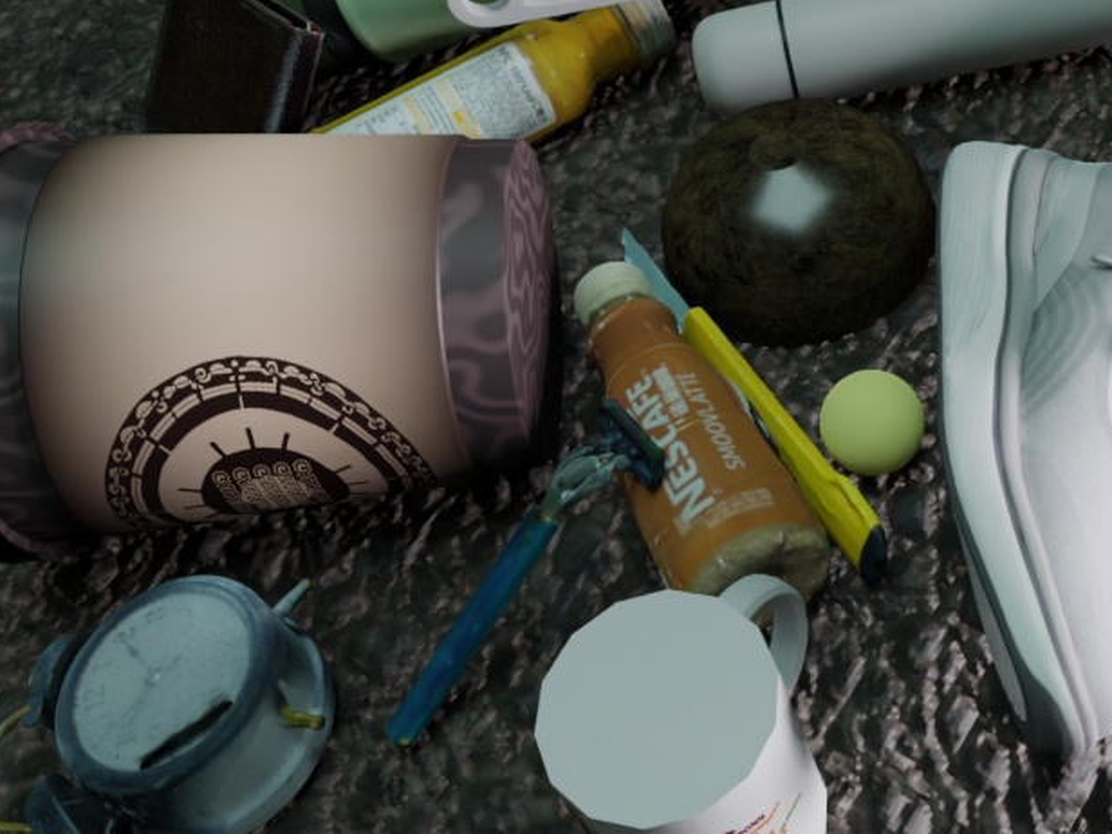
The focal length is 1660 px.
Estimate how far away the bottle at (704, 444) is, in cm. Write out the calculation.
Edge pixels: (599, 263), (806, 597)
Actual size parallel to the image plane ≈ 15.0 cm
Apparent size = sqrt((806 - 599)^2 + (597 - 263)^2) = 393 px
Depth = focal length * actual size / apparent size = 1660 * 15.0 / 393 = 63.4 cm
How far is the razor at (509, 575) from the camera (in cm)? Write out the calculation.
Edge pixels: (639, 425), (408, 746)
Actual size parallel to the image plane ≈ 14.2 cm
Apparent size = sqrt((639 - 408)^2 + (746 - 425)^2) = 395 px
Depth = focal length * actual size / apparent size = 1660 * 14.2 / 395 = 59.7 cm
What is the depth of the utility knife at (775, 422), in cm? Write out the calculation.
Edge pixels: (630, 229), (883, 575)
Actual size parallel to the image plane ≈ 17.1 cm
Apparent size = sqrt((883 - 630)^2 + (575 - 229)^2) = 429 px
Depth = focal length * actual size / apparent size = 1660 * 17.1 / 429 = 66.2 cm
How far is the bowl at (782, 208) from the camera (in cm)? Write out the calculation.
Edge pixels: (660, 224), (936, 224)
Actual size parallel to the image plane ≈ 11.8 cm
Apparent size = 936 - 660 = 276 px
Depth = focal length * actual size / apparent size = 1660 * 11.8 / 276 = 71.0 cm
